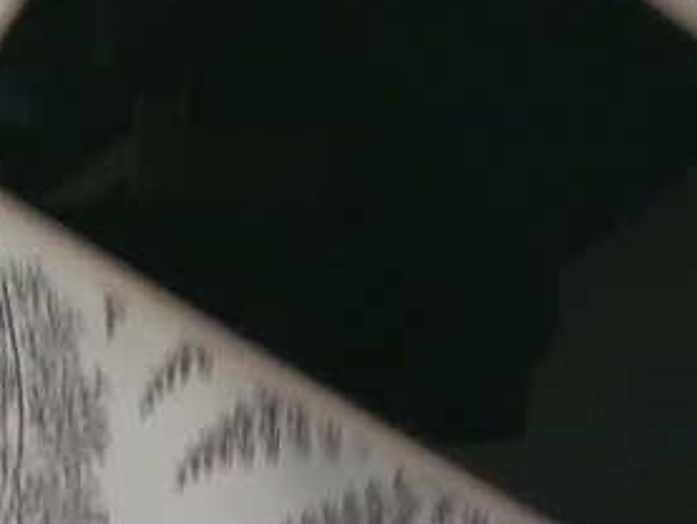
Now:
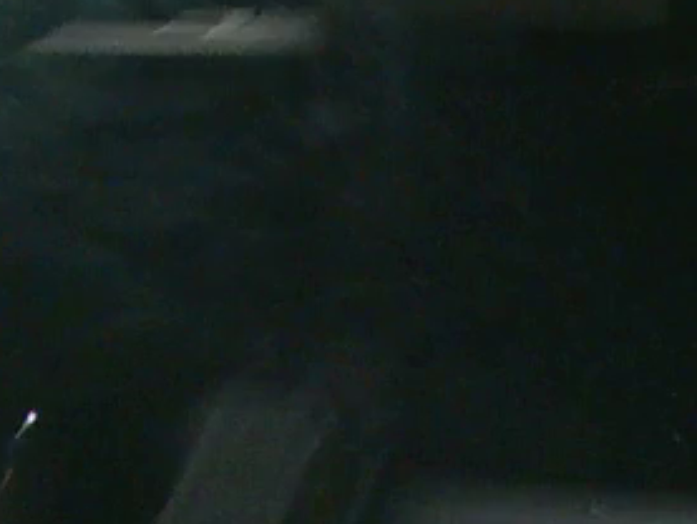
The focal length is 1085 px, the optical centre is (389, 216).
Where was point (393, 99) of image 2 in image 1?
moved
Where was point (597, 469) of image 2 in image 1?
moved
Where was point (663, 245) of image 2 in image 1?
moved
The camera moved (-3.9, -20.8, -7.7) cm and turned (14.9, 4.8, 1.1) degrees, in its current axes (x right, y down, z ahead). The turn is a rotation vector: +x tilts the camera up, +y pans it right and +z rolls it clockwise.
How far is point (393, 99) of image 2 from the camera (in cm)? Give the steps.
In image 1: it moved, so can't triangulate
Depth by eye ~ 8.8 cm
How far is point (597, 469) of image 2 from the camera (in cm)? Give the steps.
In image 1: it moved, so can't triangulate
Depth by eye ~ 9.7 cm
